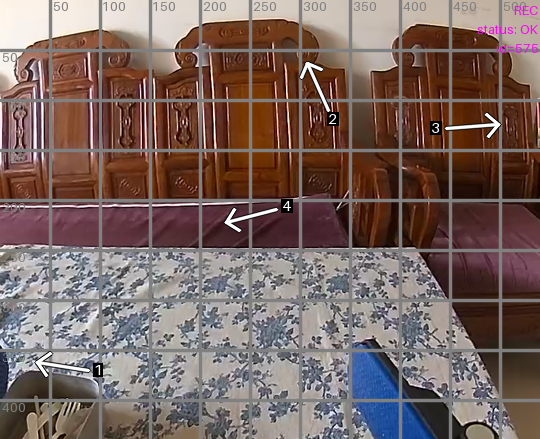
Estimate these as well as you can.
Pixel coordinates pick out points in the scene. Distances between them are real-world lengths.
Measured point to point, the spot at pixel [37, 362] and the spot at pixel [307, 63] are 1.29 m apart.
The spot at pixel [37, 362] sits 0.54 m from the camera.
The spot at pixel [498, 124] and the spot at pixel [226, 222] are 1.12 m apart.
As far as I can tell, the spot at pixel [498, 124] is 1.45 m from the camera.
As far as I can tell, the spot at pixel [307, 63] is 1.44 m from the camera.
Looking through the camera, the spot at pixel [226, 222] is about 1.32 m away.
